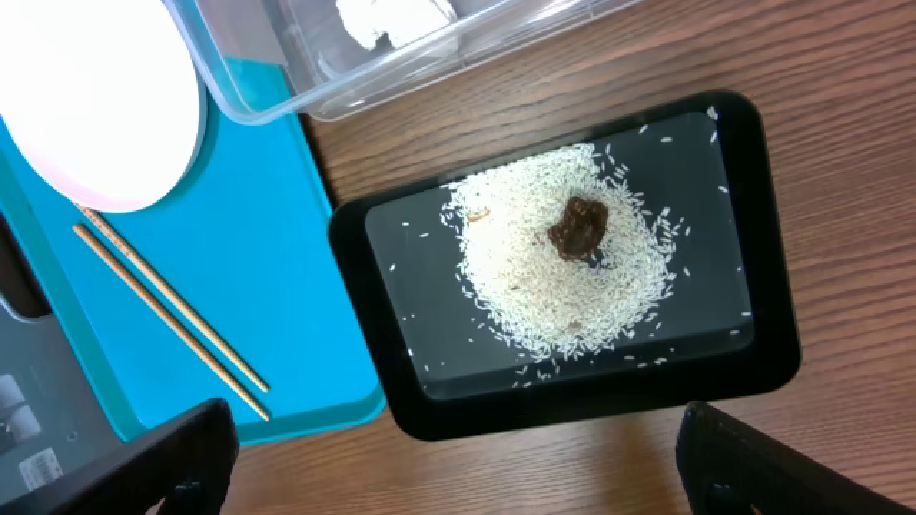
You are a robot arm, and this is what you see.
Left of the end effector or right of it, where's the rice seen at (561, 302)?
right
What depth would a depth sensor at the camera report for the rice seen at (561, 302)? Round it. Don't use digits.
thirty-three centimetres
